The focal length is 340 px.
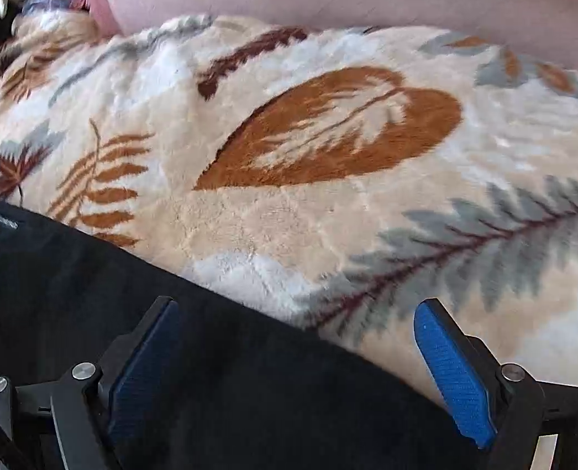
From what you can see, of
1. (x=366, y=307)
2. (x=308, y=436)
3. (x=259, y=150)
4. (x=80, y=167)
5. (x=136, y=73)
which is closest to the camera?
(x=308, y=436)

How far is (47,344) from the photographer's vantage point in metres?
0.159

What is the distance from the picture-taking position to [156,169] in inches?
8.21

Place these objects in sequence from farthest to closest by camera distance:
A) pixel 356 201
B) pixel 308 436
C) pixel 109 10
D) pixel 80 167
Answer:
1. pixel 109 10
2. pixel 80 167
3. pixel 356 201
4. pixel 308 436

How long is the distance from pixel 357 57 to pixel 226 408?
0.836 feet

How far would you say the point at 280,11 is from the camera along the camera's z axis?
0.967 ft

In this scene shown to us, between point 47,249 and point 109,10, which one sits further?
point 109,10

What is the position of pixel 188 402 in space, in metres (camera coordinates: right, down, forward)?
(-0.045, 0.075, 0.134)

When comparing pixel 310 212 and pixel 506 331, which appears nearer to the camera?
pixel 506 331

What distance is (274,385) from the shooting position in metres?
0.135

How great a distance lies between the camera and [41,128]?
11.11 inches

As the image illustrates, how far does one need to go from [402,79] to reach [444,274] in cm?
14.9

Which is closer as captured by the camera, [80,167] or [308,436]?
[308,436]

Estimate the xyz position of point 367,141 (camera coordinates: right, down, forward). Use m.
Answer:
(0.047, -0.055, 0.193)

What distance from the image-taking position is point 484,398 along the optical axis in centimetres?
6.4

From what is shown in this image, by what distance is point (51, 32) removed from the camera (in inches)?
15.03

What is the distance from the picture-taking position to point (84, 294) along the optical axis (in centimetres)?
16.9

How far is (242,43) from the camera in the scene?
28.0 centimetres

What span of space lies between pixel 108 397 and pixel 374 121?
0.652ft

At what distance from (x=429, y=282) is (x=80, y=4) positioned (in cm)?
63.4

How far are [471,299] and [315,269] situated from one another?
2.95 inches

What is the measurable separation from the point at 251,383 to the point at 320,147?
135 mm

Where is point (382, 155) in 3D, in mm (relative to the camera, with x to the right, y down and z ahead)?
(53, -45, 186)
